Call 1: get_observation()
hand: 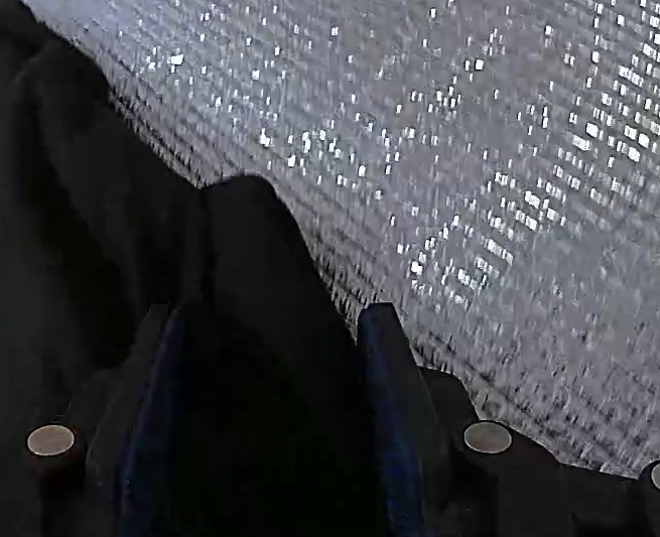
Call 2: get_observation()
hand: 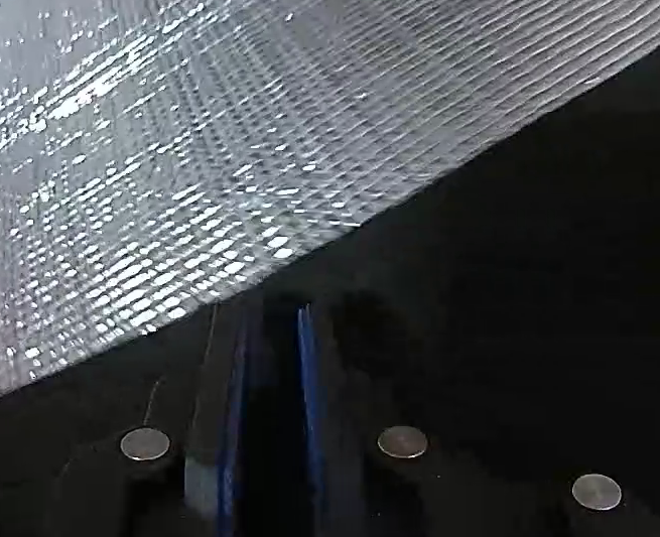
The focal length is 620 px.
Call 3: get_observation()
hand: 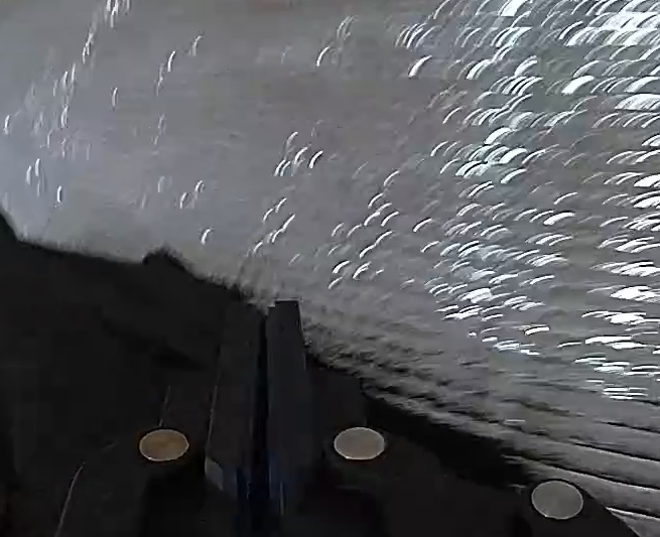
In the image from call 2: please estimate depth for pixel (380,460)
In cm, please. 8.1
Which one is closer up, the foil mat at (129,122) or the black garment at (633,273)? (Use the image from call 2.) black garment
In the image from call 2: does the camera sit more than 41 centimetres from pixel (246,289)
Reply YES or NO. NO.
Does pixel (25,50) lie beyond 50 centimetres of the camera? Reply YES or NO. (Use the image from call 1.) NO.
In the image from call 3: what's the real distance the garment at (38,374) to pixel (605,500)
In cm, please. 15.5
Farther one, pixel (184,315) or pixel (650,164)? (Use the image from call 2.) pixel (184,315)
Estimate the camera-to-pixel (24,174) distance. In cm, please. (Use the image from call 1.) 16.9
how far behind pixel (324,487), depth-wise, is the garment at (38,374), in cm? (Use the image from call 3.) 9.7
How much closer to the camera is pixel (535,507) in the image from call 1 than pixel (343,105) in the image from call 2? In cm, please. 12.6
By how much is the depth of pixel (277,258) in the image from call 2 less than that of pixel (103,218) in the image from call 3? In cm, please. 3.6
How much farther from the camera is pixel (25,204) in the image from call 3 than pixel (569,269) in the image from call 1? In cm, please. 11.5
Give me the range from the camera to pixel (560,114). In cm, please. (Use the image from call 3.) 13.6
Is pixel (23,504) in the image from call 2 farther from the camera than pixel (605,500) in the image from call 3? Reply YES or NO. NO.
